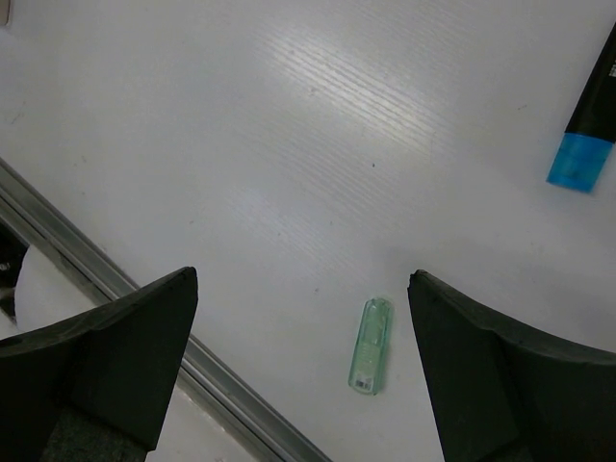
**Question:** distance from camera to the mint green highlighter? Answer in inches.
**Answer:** 12.4

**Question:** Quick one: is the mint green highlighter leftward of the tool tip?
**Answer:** no

